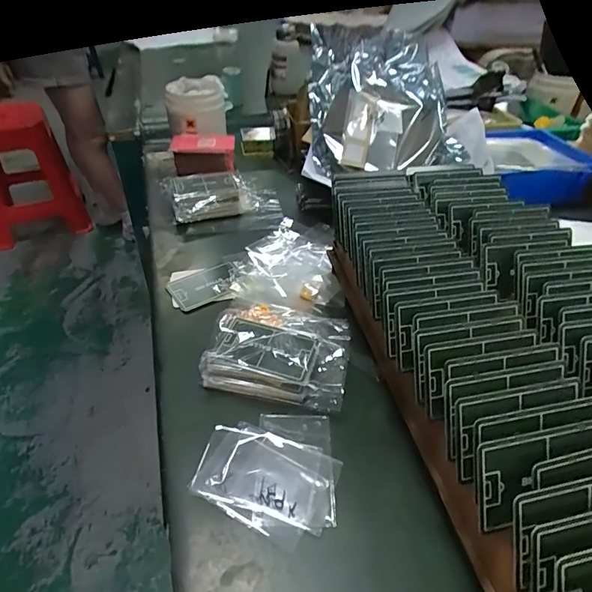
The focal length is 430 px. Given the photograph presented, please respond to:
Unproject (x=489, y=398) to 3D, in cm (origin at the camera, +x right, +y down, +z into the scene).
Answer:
(11.4, 6.0, 25.2)

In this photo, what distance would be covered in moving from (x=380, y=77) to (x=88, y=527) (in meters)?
1.13

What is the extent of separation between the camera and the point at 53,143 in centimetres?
176.8

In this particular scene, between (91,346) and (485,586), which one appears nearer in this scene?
(485,586)

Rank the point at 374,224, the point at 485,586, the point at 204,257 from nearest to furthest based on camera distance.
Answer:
the point at 485,586 → the point at 374,224 → the point at 204,257

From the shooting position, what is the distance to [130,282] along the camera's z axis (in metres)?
1.62

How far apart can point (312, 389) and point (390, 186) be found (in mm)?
228

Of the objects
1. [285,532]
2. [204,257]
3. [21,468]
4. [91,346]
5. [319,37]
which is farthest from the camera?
[91,346]

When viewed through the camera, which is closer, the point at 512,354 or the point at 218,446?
the point at 512,354

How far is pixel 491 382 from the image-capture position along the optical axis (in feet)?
0.85

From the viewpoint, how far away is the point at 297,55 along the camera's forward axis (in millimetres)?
905

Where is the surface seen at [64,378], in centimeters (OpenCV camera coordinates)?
(-70.5, 25.0, 130.8)

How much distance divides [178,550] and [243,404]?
11.6cm

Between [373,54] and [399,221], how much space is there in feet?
1.46

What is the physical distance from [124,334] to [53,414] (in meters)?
0.34

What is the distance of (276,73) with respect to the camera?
0.91 metres

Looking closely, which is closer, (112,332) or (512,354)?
(512,354)

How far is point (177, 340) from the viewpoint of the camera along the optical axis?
0.43m

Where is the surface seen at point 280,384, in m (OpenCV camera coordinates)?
(-0.013, 0.076, 0.368)

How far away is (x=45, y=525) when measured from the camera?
3.293 ft

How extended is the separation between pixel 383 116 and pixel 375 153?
60 millimetres

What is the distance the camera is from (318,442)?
344 mm

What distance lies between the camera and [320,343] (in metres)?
0.39
